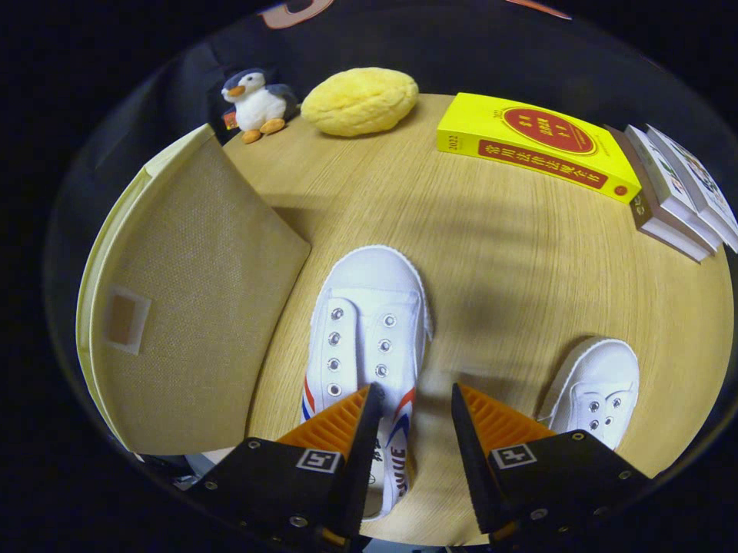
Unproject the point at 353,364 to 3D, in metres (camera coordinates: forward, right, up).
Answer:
(0.144, -0.011, -0.061)

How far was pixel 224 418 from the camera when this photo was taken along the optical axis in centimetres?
17.3

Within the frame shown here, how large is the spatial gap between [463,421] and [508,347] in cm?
9.5

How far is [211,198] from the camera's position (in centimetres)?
13.7

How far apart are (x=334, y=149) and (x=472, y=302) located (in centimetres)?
32.5

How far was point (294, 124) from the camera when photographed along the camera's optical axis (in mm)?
437

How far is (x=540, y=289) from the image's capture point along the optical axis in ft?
0.58

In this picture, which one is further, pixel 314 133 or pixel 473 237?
pixel 314 133

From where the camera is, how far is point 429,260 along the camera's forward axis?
222 mm

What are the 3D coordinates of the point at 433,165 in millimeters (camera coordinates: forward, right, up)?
(276, 73, 158)

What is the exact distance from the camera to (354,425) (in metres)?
0.10

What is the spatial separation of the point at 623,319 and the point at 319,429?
257mm

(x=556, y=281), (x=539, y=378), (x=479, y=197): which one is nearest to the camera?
(x=539, y=378)

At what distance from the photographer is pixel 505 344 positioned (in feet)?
0.55

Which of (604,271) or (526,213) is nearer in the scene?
(604,271)

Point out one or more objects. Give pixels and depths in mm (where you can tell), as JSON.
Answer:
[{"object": "box", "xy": [194, 307]}, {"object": "bench", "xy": [510, 253], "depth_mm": 200}, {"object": "thick yellow book", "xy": [525, 142], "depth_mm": 211}]

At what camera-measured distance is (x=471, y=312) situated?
0.19 meters

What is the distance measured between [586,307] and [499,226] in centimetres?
12.2
